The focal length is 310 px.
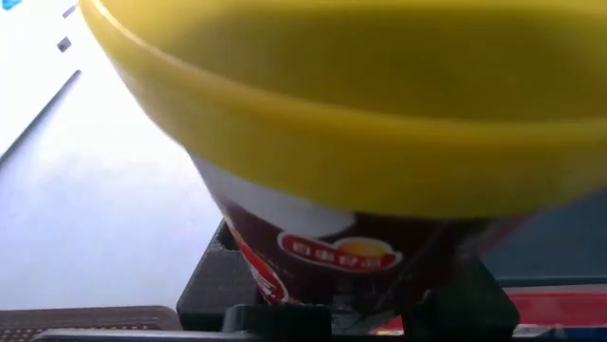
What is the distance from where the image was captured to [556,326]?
263 millimetres

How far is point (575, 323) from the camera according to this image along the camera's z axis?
261 millimetres

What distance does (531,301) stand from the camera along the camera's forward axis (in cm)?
26.0

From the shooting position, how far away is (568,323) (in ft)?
0.86

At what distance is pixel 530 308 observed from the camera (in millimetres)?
262

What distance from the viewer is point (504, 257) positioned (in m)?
0.27
